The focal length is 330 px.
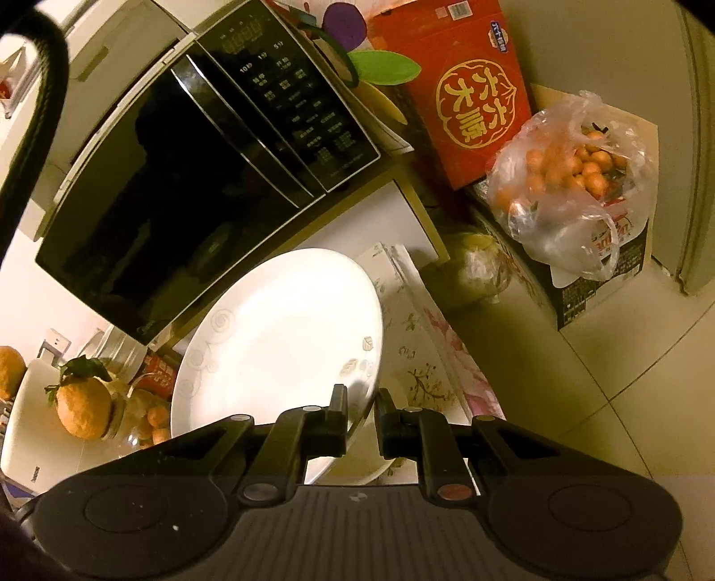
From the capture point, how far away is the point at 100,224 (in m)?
0.287

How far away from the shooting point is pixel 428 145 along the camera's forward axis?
0.485 meters

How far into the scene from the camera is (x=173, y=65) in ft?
0.683

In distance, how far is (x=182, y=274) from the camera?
36.8cm

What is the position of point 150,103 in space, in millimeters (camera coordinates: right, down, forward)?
(-204, -205, 224)

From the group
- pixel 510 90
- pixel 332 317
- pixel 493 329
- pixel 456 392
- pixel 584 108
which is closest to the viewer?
pixel 332 317

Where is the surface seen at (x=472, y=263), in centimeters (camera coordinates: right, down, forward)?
(21.4, -9.5, 60.3)

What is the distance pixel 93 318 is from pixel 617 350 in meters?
0.996

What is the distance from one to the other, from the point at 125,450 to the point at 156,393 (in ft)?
0.370

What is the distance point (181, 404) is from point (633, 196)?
56.4 centimetres

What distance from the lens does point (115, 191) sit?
10.62 inches

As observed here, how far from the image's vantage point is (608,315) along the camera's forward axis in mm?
486

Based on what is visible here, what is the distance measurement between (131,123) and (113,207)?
0.330ft

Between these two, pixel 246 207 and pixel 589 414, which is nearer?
pixel 246 207

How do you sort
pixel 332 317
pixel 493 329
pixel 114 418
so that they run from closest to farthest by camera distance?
pixel 332 317 → pixel 114 418 → pixel 493 329

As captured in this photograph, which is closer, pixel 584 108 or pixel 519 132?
pixel 584 108

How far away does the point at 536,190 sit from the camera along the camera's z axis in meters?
0.400

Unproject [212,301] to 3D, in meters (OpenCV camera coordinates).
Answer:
(-0.221, -0.018, 0.461)

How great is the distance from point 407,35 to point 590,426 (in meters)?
0.642

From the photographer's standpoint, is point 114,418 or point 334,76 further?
point 114,418

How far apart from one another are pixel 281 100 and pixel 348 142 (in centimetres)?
8.5

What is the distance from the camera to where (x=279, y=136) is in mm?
290

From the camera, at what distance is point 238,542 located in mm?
40
